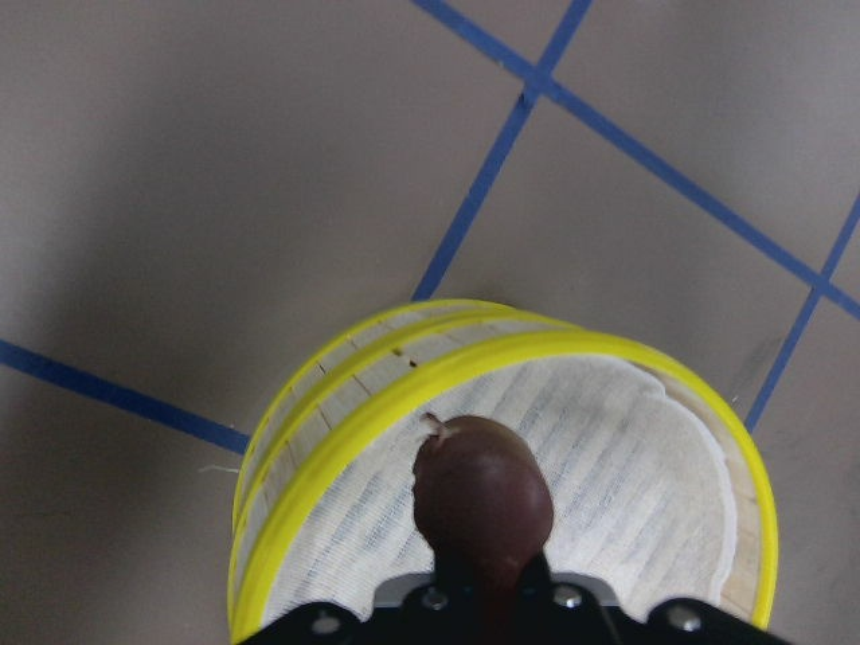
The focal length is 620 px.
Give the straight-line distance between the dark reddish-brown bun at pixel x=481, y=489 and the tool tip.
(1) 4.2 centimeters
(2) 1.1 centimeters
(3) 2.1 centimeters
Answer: 1
